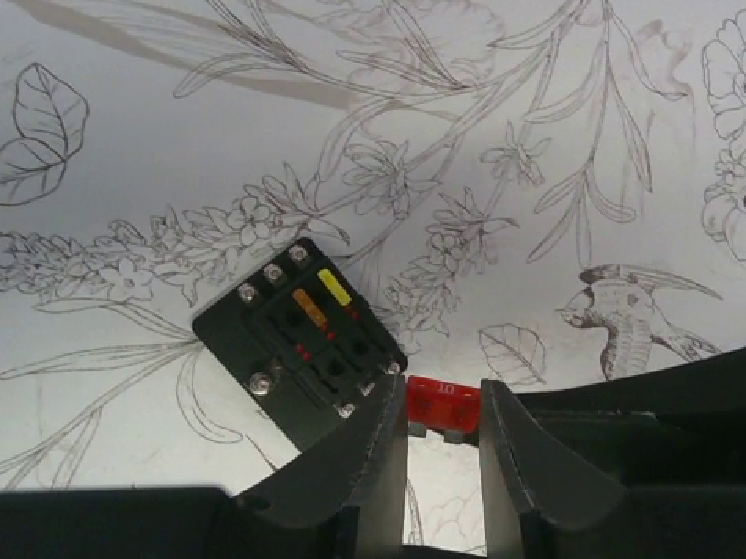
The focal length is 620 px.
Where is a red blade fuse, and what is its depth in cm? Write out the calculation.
Position in the image: (440, 396)
Opposite edges: (436, 431), (447, 382)
Size in pixels = √((447 − 436)² + (431 − 382)²) = 50 px
True size ≈ 1.3 cm
Depth = focal length × true size ÷ size in pixels = 620 × 1.3 ÷ 50 = 16.1 cm
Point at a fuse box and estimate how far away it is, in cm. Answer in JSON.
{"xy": [302, 349], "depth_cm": 28.6}
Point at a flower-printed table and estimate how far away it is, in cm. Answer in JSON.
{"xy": [137, 33], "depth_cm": 28.1}
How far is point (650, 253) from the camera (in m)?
0.384
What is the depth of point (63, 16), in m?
0.271
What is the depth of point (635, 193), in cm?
38.0
